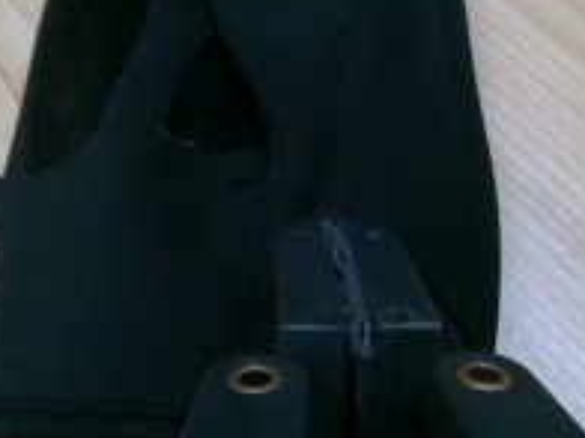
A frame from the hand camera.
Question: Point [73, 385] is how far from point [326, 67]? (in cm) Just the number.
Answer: 8.0

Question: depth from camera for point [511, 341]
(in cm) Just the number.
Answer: 11.9

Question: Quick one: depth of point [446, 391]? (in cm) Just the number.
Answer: 6.6

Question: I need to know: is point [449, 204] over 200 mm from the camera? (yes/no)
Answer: No.

